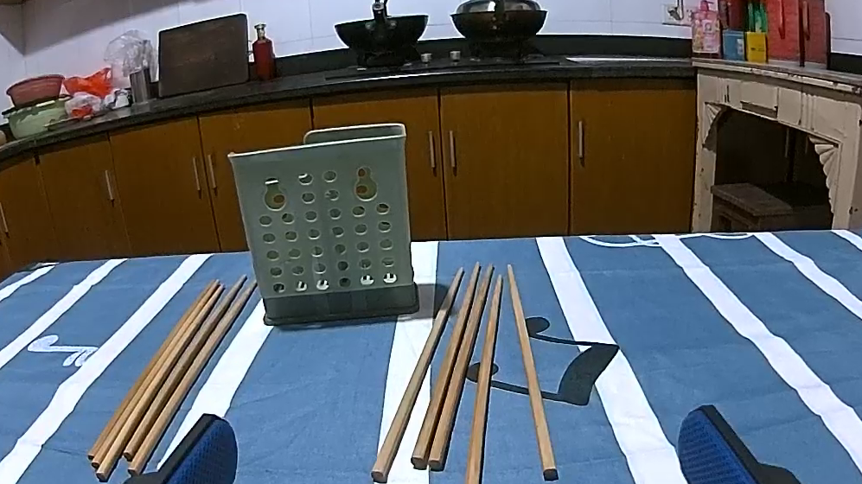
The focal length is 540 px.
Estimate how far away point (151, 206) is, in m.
1.599
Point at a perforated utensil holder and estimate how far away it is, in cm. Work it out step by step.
Pixel: (322, 206)
Endpoints: (246, 231), (408, 218)
Size in the image = sqrt((408 - 246)^2 + (231 - 218)^2) = 163 px
True size ≈ 12.7 cm
Depth = focal length * true size / size in the image = 540 * 12.7 / 163 = 42.1 cm
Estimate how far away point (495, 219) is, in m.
1.639
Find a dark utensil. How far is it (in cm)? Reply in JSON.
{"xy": [495, 18], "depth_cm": 158.2}
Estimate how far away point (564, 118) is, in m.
1.517
